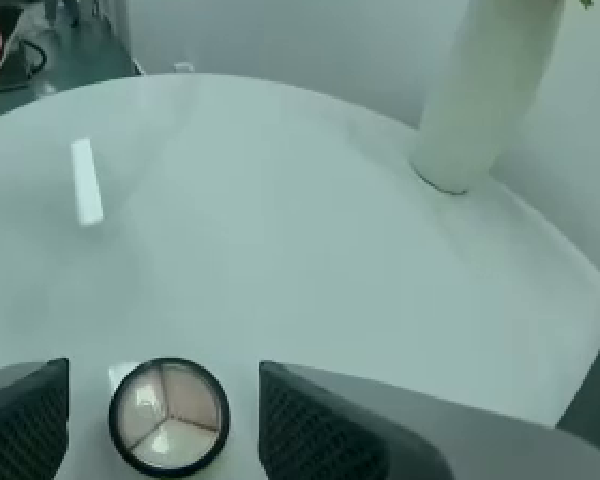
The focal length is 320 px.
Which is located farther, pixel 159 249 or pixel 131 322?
pixel 159 249

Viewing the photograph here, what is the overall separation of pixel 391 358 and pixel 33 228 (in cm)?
22.7

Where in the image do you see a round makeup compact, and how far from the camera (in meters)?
(170, 418), 0.124 meters

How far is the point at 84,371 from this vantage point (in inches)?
4.83

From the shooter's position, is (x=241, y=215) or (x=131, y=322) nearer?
(x=131, y=322)

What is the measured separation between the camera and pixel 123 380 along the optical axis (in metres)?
0.123

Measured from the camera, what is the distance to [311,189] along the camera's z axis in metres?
0.248

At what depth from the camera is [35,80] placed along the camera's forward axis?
1593mm

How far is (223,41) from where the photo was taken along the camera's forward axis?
0.807 metres

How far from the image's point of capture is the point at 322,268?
0.669 feet

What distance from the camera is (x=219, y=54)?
0.851 metres

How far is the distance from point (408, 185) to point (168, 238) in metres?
0.201

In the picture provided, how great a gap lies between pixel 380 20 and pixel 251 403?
1.641ft

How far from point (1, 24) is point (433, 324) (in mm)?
269

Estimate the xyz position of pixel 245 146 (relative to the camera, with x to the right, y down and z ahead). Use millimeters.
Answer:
(-42, -78, 265)

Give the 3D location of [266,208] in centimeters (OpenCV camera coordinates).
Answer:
(-2.2, -2.1, 22.4)

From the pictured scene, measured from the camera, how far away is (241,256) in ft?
0.632

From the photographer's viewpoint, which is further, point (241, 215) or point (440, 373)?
point (241, 215)
